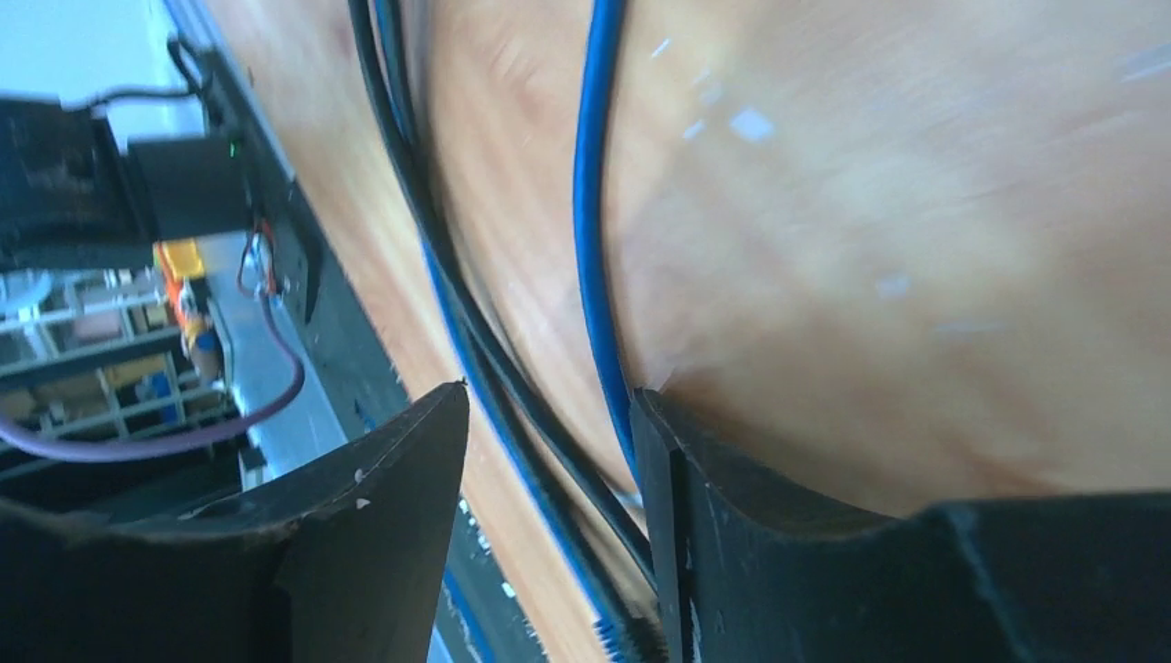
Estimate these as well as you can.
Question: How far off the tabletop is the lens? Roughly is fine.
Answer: Around 98 mm.

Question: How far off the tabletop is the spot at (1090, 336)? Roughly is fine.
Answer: Around 0 mm.

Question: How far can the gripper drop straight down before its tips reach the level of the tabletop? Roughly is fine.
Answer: Around 18 mm.

